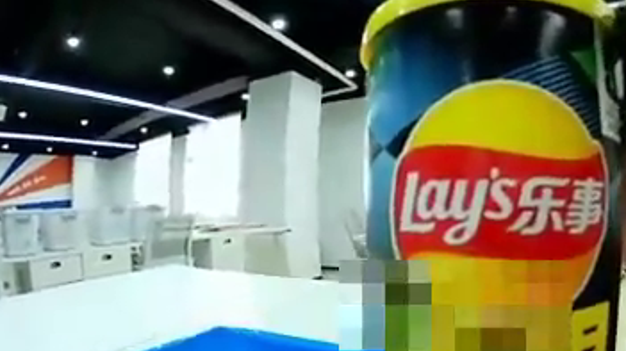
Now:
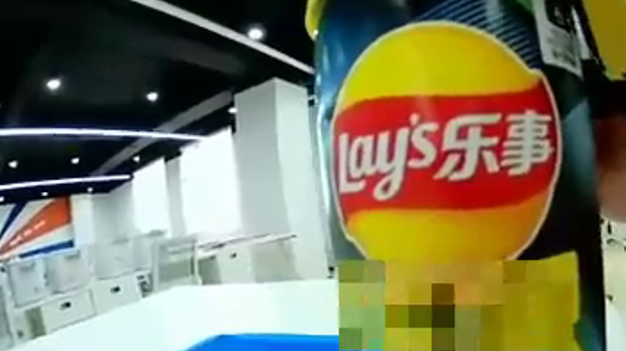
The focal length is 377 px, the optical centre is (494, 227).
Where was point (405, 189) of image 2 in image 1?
[478, 238]
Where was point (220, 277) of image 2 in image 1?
[211, 261]
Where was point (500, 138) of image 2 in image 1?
[566, 200]
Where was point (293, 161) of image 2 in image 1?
[298, 156]
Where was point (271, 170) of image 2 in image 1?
[276, 162]
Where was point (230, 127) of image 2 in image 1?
[241, 113]
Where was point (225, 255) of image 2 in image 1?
[220, 240]
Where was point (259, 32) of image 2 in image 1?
[282, 24]
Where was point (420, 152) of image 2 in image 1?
[497, 205]
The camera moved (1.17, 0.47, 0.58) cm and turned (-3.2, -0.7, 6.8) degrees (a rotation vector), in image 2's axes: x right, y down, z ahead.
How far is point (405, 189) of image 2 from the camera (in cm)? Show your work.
Same point in image 1: (478, 238)
Lens distortion: small
Corrected for the turn = (478, 238) rotated by (3.2, 0.7, -6.8) degrees = (483, 219)
Disparity in x = 483 - 405 = 78 px
Pixels from centre = 483 - 494 = -11 px
Depth = (focal length * move right - pixels from centre * move ahead) / disparity = (377 * 1.17 - (-11) * 0.58) / 78 = (441.09 - (-6.38)) / 78 = 447.47 / 78 = 5.7 cm
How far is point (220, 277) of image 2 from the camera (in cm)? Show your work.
Same point in image 1: (211, 261)
Lens distortion: too large to triangulate
Depth: about 222.2 cm
